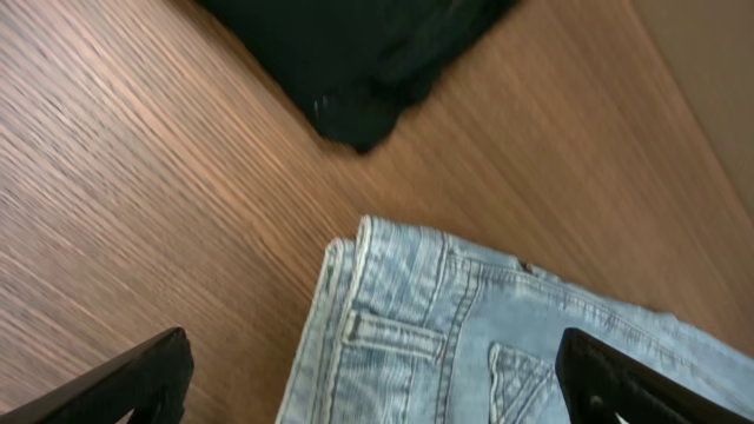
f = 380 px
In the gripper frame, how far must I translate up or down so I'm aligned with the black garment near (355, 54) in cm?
up by 6.1 cm
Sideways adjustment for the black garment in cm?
left by 0.9 cm
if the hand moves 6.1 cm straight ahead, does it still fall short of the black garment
yes
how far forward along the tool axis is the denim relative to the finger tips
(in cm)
~6.1 cm
